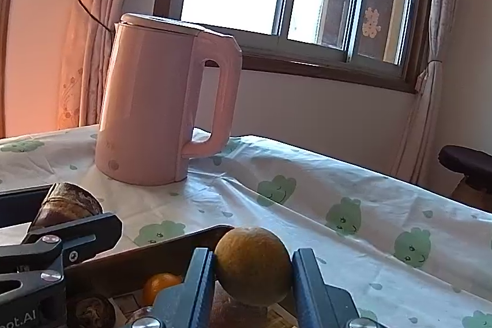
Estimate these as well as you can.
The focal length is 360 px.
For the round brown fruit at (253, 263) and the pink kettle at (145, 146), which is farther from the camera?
the pink kettle
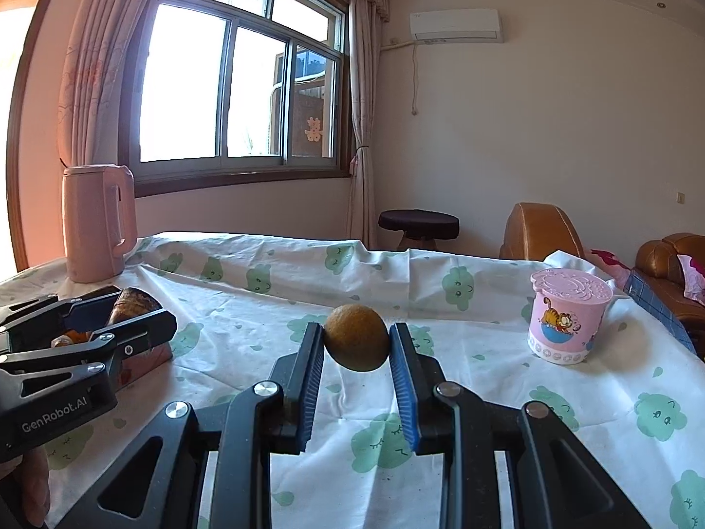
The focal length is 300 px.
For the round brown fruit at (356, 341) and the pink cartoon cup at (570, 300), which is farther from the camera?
the pink cartoon cup
